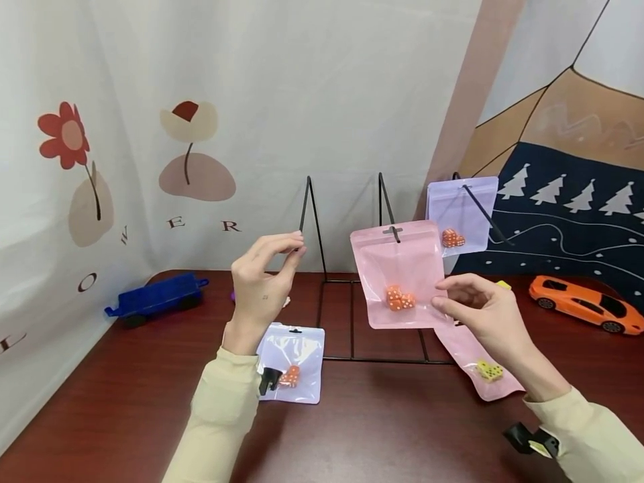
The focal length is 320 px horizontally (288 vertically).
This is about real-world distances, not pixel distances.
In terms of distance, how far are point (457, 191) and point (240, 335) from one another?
0.378m

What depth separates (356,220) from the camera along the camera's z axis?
0.617 meters

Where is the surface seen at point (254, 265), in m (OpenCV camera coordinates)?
(-0.072, 0.028, 0.337)

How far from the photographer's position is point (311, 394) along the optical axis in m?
0.477

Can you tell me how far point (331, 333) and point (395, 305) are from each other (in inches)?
8.96

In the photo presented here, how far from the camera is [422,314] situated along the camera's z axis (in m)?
0.395

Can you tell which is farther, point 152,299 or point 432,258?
point 152,299

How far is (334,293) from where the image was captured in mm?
672

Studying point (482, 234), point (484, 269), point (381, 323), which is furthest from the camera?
point (484, 269)

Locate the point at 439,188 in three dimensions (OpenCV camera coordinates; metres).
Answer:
(0.176, -0.087, 0.474)

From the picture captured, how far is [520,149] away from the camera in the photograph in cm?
52.5

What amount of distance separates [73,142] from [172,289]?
33.9 cm

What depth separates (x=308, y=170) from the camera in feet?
1.834

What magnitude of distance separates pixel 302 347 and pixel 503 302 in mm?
327

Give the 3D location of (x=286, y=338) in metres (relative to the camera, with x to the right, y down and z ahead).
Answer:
(-0.062, 0.189, 0.556)

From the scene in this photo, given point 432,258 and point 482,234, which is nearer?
point 432,258

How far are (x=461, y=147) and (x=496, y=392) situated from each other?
1.371ft

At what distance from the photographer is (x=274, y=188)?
593 millimetres

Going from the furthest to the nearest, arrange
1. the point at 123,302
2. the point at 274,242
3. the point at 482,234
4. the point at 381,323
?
the point at 123,302 → the point at 482,234 → the point at 381,323 → the point at 274,242

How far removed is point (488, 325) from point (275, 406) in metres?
0.330

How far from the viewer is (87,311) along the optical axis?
541mm

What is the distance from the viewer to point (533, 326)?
22.61 inches

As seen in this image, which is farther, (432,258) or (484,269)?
(484,269)
